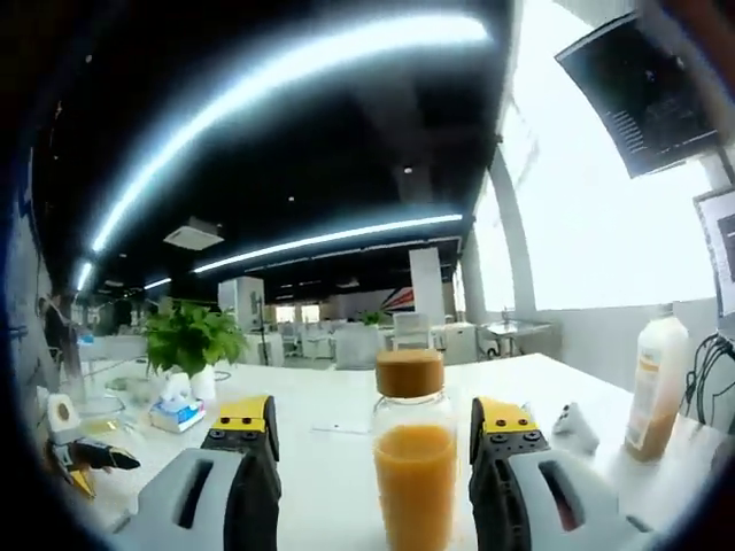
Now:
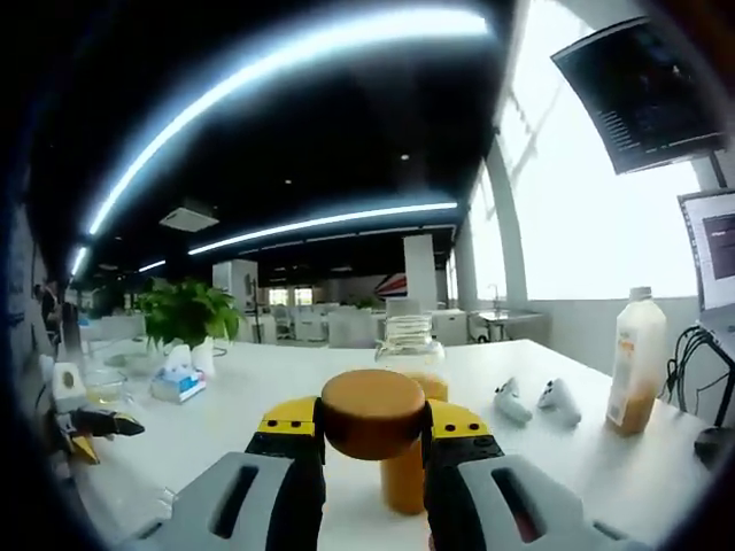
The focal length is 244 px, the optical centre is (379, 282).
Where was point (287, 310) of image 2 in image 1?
[294, 327]
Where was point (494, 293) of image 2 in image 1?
[502, 304]
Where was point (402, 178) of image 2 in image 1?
[406, 191]
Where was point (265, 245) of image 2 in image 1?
[271, 262]
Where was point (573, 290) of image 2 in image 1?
[584, 299]
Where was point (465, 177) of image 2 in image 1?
[469, 188]
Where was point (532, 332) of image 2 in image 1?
[542, 343]
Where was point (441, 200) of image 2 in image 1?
[446, 212]
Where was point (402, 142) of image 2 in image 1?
[404, 155]
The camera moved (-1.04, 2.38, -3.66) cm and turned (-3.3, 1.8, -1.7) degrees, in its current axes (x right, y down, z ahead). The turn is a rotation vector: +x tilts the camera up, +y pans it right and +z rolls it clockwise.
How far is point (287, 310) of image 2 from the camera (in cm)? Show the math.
Same point in image 1: (294, 327)
Lens distortion: small
With the camera's turn undone = (294, 327) rotated by (3.3, -1.8, 1.7) degrees = (285, 310)
Parallax in x = 285 - 287 = -2 px, too small to triangulate
Depth ≈ 474.7 cm
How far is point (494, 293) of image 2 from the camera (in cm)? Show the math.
Same point in image 1: (502, 304)
Lens distortion: too large to triangulate
Depth ≈ 288.4 cm
